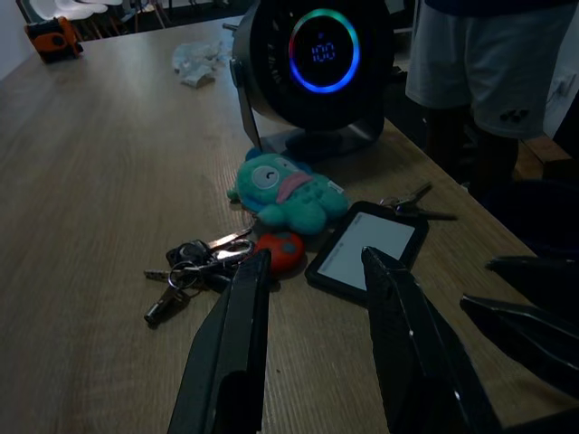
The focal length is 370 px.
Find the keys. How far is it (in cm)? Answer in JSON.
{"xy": [194, 265], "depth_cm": 29.7}
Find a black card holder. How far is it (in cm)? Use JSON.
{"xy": [361, 237], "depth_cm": 31.1}
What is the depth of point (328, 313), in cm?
26.3
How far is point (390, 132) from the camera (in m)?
0.459
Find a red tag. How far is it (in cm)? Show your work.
Location: (280, 248)
Endpoints: (268, 233), (295, 269)
Span in pixels = sqrt((295 - 268)**2 + (269 - 233)**2) = 45 px
Actual span ~ 3.9 cm
Distance = focal length * actual span / span in pixels = 370 * 3.9 / 45 = 32.1 cm
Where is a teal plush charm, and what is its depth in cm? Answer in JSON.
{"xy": [288, 191], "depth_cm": 31.7}
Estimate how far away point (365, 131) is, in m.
0.434
